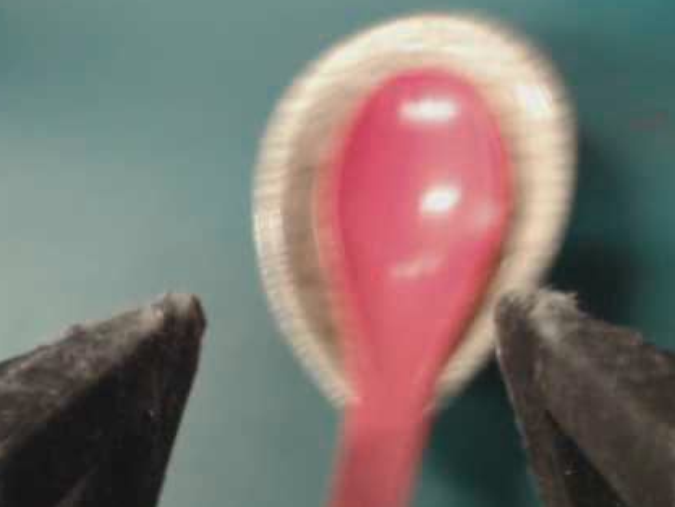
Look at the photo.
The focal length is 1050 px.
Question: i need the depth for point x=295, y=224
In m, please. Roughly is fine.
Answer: 0.22 m

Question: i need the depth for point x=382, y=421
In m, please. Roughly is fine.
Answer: 0.19 m

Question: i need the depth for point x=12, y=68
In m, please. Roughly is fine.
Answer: 0.29 m

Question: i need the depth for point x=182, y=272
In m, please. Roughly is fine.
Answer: 0.25 m

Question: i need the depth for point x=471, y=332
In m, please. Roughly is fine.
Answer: 0.20 m

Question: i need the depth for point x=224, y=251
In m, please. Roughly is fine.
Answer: 0.25 m

